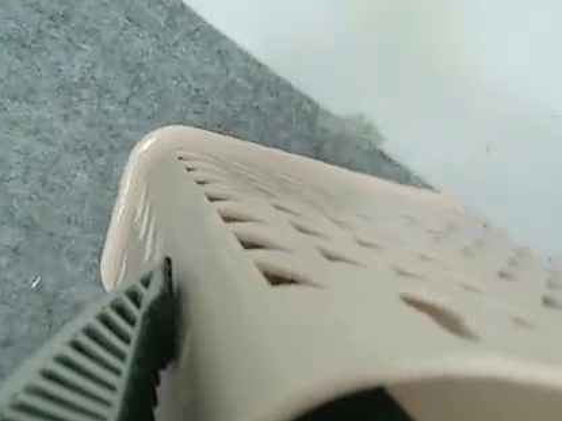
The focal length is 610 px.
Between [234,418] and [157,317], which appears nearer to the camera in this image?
[234,418]

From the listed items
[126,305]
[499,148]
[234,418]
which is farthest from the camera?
[499,148]

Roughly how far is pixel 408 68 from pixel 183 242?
0.129 metres

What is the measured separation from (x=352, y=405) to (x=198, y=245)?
6.2cm

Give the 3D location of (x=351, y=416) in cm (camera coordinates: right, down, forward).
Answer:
(0.9, 2.6, 7.9)

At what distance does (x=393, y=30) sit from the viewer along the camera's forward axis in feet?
0.755

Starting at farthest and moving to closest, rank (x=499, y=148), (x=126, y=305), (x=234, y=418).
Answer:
(x=499, y=148) → (x=126, y=305) → (x=234, y=418)

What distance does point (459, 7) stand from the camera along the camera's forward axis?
0.767 feet

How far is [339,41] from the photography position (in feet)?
0.738

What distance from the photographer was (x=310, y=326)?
92 mm

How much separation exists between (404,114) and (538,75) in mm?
59

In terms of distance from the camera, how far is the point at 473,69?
0.784 ft

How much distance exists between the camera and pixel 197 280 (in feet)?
0.404

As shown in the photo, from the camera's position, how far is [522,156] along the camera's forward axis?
246 mm

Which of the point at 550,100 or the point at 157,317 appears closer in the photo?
the point at 157,317

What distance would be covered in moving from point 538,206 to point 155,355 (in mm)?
186

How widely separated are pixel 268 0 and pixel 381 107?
0.056 m

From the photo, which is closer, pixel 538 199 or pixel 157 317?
pixel 157 317

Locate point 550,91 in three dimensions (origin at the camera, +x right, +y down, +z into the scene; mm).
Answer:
(105, -47, 250)

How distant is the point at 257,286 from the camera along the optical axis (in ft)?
0.348

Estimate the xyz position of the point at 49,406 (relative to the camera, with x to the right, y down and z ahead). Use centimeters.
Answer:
(-3.3, 2.8, 8.5)

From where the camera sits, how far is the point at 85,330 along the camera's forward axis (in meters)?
0.104
